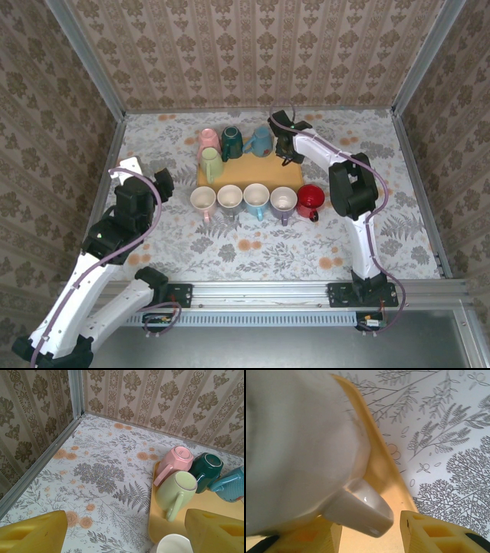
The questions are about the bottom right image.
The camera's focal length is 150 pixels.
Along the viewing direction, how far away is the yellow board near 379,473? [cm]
Around 13.9 centimetres
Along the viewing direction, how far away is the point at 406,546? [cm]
Around 8.1 centimetres
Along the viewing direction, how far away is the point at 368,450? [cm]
Around 13.4 centimetres
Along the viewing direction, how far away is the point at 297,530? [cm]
Around 6.8 centimetres
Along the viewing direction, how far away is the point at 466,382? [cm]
Around 13.9 centimetres
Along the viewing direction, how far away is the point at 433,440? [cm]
Around 14.0 centimetres
